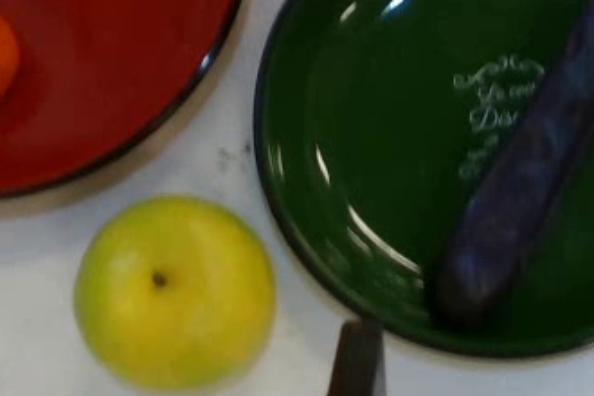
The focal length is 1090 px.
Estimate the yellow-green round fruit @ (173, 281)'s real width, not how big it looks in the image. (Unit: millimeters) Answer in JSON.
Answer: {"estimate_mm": 80}
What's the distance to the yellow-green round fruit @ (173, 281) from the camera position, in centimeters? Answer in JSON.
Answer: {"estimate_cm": 44.4}
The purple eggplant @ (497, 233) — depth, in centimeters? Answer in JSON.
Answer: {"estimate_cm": 46.1}
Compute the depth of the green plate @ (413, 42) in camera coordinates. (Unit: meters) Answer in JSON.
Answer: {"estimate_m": 0.527}
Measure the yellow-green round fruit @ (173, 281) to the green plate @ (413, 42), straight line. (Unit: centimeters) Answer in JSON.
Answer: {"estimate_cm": 16.6}
